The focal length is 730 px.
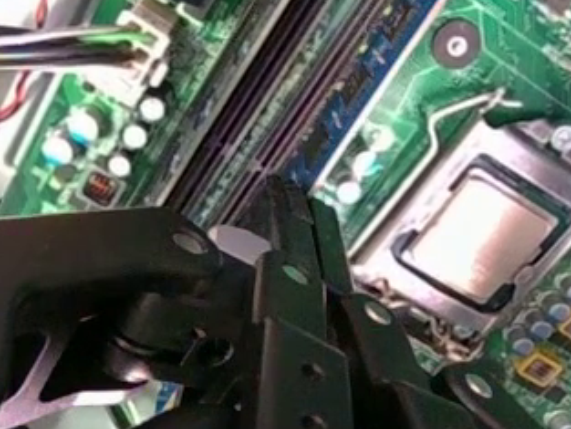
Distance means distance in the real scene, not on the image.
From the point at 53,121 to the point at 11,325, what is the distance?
116mm

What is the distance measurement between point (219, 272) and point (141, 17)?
0.068 m

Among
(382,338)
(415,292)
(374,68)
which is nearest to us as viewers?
(382,338)

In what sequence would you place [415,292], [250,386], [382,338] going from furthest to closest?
1. [415,292]
2. [382,338]
3. [250,386]

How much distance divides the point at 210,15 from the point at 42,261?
0.097 metres

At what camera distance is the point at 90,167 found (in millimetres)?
190

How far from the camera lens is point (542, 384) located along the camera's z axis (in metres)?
0.224

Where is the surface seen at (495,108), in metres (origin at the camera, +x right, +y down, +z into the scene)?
(0.053, -0.027, 0.191)

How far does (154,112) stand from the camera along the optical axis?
179mm

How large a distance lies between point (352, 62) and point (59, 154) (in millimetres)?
79

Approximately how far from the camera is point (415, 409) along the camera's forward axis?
0.327 ft

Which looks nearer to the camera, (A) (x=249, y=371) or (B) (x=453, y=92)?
(A) (x=249, y=371)

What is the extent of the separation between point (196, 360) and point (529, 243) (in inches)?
4.74

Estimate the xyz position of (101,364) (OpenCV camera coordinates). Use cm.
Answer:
(-3.0, 2.4, 11.4)

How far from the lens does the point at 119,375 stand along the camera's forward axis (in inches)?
4.50

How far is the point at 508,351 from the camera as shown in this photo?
0.223m

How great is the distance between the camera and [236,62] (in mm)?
171

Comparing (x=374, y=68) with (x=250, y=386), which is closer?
(x=250, y=386)

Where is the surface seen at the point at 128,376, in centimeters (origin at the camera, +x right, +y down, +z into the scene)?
(-2.5, 2.6, 11.4)

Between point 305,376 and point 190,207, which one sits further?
point 190,207

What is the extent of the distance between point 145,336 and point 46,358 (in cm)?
1.6

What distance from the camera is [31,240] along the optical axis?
98 millimetres

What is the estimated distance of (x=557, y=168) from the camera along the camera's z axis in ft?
0.640
